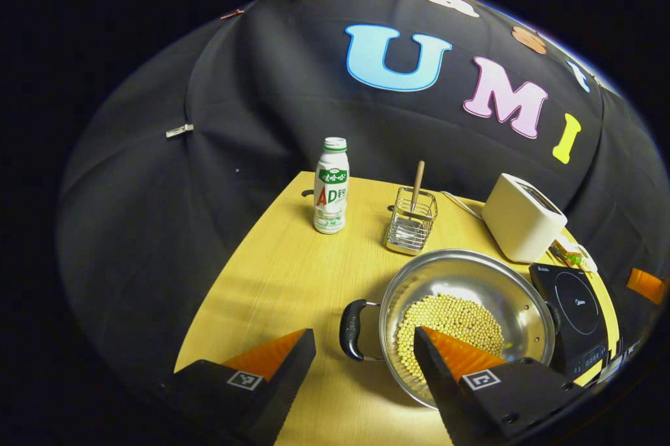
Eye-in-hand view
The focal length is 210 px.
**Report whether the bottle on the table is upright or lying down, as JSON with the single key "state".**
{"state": "upright"}

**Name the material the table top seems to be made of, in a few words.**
light-coloured wood

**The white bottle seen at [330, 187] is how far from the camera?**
Approximately 34.3cm

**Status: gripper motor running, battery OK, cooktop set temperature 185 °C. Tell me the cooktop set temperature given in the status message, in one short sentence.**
The cooktop set temperature is 185 °C.

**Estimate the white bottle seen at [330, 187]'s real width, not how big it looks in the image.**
Approximately 5.7cm

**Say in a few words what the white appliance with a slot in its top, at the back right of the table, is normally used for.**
toasting bread

